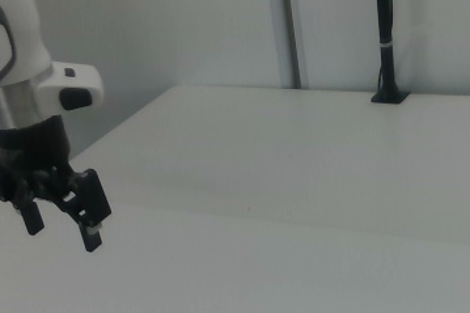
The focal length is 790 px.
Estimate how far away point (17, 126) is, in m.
0.832
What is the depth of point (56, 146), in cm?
85.8
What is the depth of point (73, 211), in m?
0.893
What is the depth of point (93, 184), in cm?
87.5
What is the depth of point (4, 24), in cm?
73.6
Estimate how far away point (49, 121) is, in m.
0.852
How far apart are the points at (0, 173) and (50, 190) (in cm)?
8.1
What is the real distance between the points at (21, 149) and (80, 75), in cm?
10.0
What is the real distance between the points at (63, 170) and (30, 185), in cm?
5.3
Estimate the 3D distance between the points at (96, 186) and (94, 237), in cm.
6.8
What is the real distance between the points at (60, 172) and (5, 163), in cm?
5.8
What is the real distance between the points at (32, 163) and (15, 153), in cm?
1.9
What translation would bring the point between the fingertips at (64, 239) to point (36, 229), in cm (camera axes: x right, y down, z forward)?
-3.9, -1.2, 1.5
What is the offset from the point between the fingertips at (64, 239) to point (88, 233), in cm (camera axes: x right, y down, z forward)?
3.9, -0.5, -4.2
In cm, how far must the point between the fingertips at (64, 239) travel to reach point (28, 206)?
5.8
